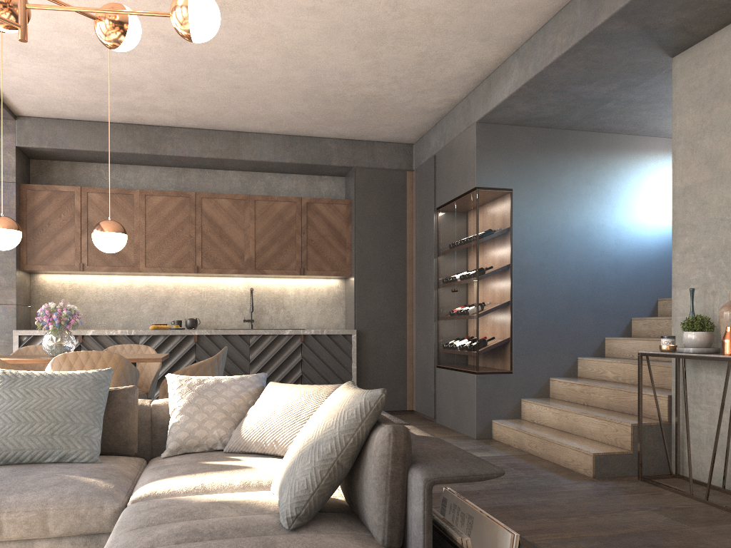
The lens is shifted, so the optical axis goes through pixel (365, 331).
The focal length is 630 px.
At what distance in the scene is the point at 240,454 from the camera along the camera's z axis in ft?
9.60

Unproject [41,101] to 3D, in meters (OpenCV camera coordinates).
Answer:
(-2.98, -2.12, 5.80)

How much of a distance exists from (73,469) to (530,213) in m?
4.31

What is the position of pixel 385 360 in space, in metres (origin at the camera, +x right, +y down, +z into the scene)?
(0.22, 0.32, 7.04)

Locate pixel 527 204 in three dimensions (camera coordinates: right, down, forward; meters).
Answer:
(1.43, -1.13, 5.58)

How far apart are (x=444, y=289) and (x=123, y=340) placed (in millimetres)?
3254

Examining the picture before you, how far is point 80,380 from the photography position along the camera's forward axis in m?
2.93

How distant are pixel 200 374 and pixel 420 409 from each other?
10.1ft

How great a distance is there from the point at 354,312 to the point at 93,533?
15.8 feet

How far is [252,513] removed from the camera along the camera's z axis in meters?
2.02

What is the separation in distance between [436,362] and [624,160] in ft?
8.53

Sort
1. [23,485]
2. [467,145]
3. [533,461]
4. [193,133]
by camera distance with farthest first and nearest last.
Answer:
[193,133], [467,145], [533,461], [23,485]

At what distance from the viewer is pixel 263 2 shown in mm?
4037

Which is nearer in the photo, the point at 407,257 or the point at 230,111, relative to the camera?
the point at 230,111

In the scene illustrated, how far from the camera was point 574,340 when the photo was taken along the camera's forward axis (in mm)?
5699

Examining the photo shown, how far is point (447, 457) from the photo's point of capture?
1.89 metres

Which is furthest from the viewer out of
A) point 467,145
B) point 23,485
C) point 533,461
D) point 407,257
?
point 407,257

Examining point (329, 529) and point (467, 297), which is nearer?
point (329, 529)

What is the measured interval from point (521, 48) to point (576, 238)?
180 cm

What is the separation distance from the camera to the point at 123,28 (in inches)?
104

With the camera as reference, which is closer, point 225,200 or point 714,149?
point 714,149

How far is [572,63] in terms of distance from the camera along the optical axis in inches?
168

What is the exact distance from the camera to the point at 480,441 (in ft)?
17.7
